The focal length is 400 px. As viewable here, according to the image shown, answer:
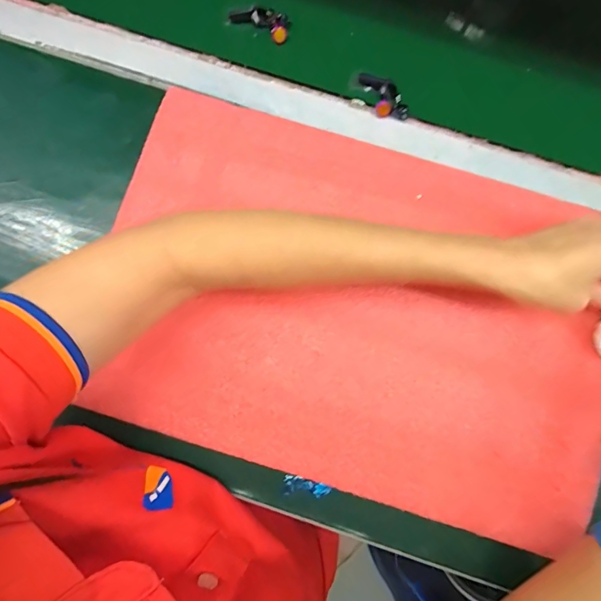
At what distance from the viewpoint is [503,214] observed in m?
0.321

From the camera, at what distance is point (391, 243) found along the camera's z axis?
0.806 ft

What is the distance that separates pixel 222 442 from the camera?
11.62 inches

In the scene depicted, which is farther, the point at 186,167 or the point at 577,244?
the point at 186,167

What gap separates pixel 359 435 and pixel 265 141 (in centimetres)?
24.7

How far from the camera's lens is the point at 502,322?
31.0 cm

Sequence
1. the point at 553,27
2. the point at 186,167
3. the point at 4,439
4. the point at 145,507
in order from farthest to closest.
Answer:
the point at 553,27, the point at 186,167, the point at 145,507, the point at 4,439

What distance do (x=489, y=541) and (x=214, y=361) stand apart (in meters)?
0.241

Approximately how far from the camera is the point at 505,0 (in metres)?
0.389

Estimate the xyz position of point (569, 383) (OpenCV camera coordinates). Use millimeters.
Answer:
(207, 64, 305)

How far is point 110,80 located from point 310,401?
32.8 centimetres

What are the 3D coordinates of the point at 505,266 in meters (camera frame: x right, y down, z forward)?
(0.124, -0.020, 0.241)

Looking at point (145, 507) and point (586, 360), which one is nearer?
point (145, 507)

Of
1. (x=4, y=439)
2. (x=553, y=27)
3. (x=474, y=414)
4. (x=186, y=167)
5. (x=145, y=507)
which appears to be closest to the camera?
(x=4, y=439)

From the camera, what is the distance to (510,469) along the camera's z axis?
294mm

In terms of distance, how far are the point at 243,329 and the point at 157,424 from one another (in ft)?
0.309

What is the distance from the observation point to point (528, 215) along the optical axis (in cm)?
31.9

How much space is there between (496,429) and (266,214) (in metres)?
0.230

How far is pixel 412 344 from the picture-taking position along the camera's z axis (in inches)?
12.07

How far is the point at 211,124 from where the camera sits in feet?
1.113

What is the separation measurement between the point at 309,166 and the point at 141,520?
0.881ft

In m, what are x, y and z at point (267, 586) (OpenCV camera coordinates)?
(-0.022, 0.187, 0.261)

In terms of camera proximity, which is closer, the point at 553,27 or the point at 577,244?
the point at 577,244
